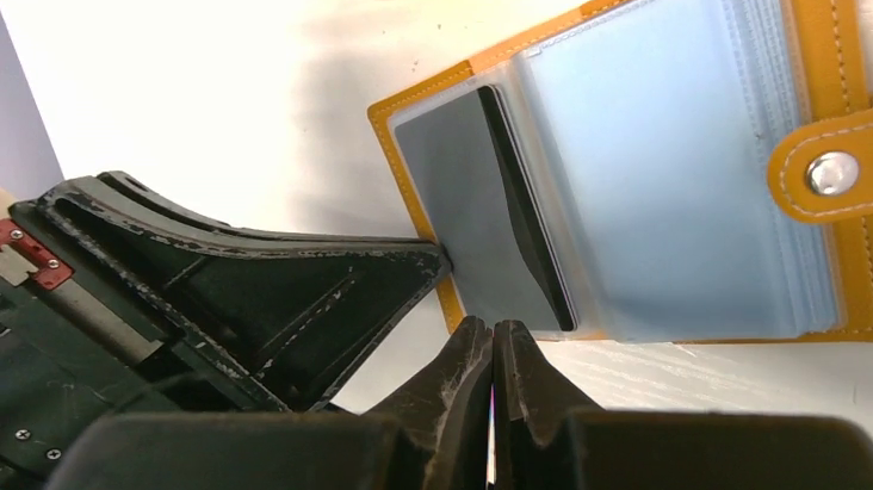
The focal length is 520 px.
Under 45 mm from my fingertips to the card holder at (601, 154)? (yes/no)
no

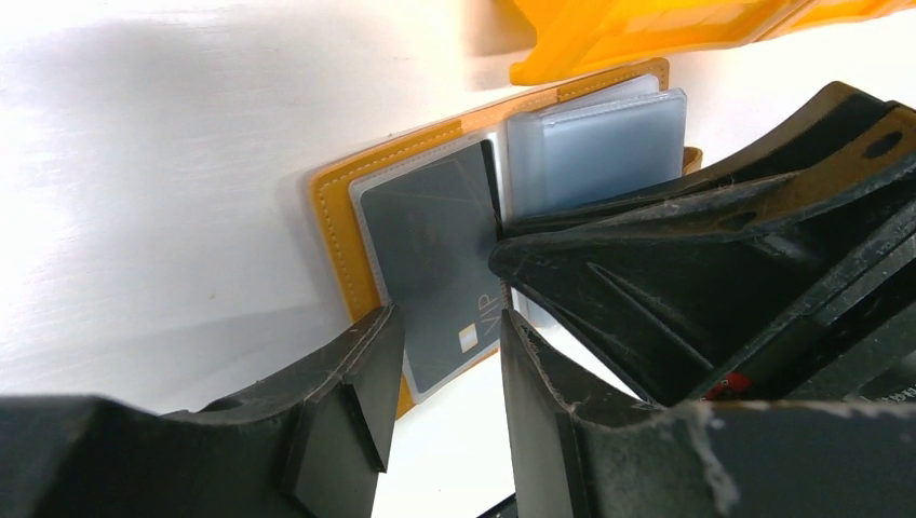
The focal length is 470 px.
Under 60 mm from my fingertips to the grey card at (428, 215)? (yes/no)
yes

